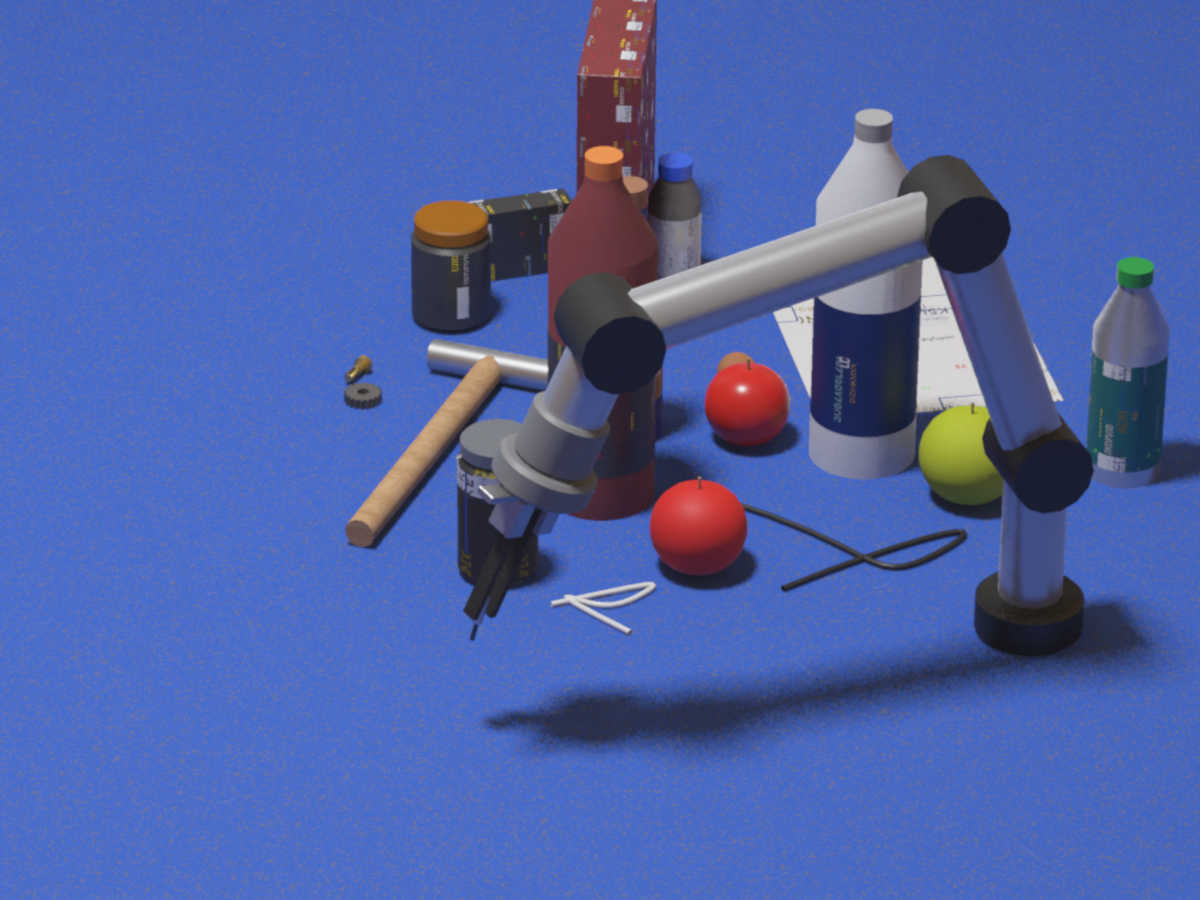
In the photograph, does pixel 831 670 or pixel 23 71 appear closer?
pixel 831 670

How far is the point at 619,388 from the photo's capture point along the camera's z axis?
13.360ft

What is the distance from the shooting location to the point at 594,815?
412.8cm

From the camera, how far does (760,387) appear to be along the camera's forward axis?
457.2 cm

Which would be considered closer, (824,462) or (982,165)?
(824,462)

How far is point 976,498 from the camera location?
177.14 inches

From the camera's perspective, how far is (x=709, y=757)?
4198 mm

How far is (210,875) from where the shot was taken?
13.306 ft

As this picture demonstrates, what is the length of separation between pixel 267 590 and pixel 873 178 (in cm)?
58.7

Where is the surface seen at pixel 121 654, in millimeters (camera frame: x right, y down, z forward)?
(-373, 160, 4318)

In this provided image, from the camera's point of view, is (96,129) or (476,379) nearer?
(476,379)

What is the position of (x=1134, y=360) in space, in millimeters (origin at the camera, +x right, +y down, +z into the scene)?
(434, -73, 4493)

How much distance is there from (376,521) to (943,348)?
1.901 ft

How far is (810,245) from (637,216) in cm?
32.5

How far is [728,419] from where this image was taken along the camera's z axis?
457.3 centimetres

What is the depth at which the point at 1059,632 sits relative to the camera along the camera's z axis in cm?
431.8

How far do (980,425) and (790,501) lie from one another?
17.0 centimetres

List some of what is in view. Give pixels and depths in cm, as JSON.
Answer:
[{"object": "bolt", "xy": [359, 367], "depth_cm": 469.7}, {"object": "bottle", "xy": [1128, 381], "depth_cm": 450.3}]
